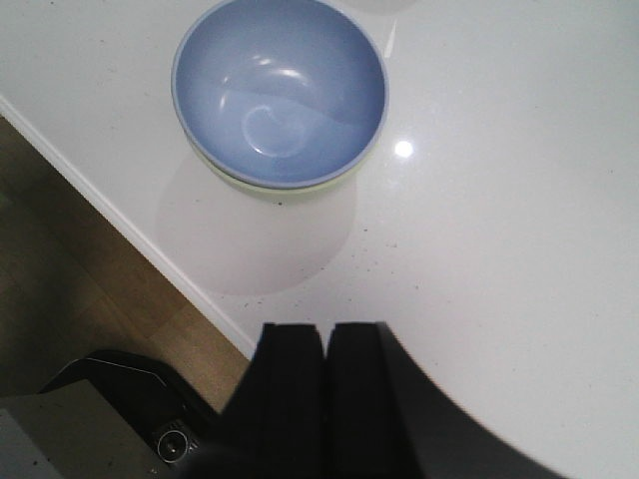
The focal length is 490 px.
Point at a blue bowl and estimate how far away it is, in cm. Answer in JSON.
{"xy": [280, 88], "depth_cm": 36.7}
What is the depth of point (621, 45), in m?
0.43
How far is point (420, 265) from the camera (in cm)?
34.6
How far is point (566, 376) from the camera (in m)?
0.32
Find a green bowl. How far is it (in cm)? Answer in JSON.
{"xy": [263, 186], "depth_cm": 29.5}
